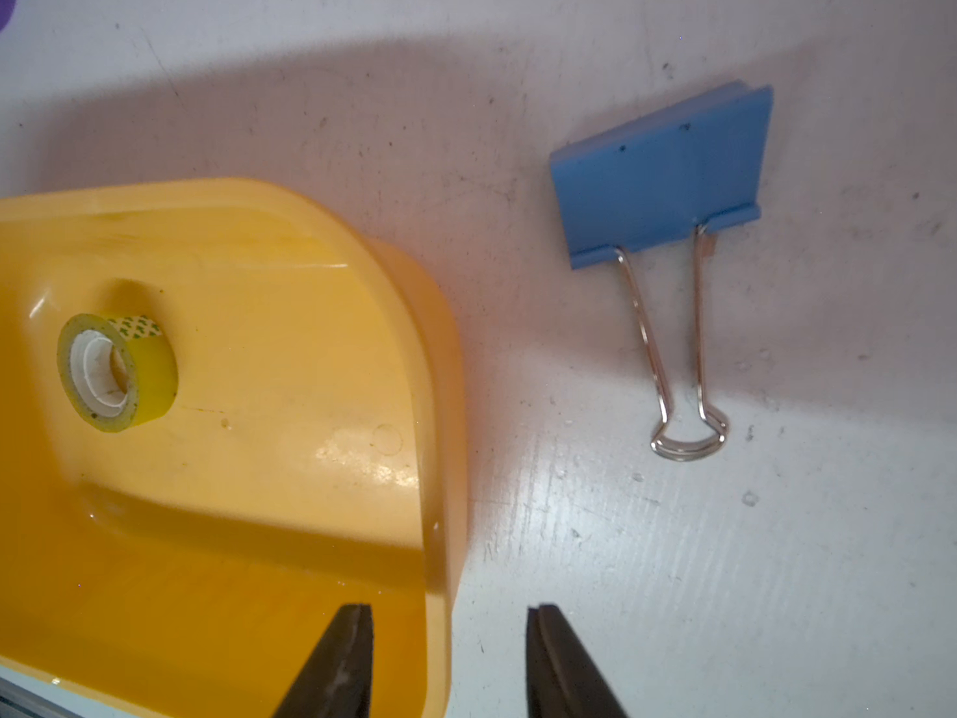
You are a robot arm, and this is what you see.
- How much is the width of the tape located at (99, 346)? Answer in millimetres. Format: JSON
- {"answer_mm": 51}
- Depth estimate for the tape located at (99, 346), please. Answer in millimetres. Format: JSON
- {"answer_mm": 195}
